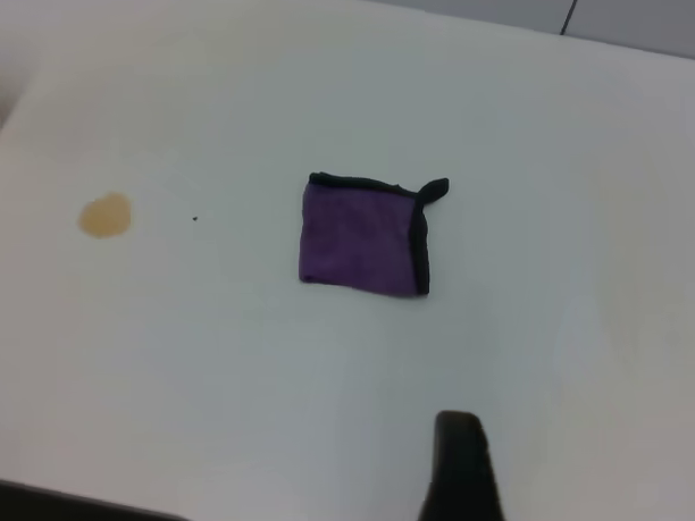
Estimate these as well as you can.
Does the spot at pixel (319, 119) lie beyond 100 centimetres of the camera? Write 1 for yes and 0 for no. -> 0
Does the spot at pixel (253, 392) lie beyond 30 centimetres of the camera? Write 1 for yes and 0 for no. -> 1
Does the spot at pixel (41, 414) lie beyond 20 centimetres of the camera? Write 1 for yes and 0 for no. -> 1
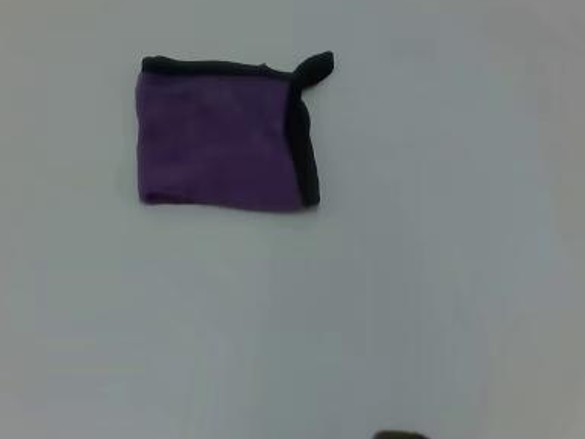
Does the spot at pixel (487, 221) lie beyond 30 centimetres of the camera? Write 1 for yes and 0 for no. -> 1
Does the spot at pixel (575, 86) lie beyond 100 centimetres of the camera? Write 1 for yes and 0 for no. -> 0
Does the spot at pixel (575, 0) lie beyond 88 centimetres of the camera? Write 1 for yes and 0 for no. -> 0
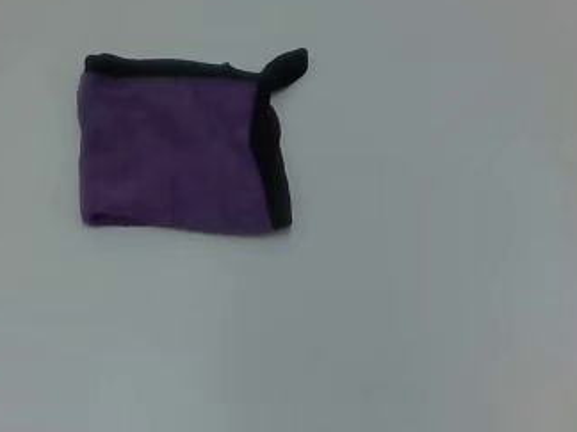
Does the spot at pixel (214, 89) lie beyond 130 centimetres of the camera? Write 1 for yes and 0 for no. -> 0
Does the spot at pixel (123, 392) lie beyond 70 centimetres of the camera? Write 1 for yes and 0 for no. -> 0
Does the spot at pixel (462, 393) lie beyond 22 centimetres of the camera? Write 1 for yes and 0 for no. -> 1
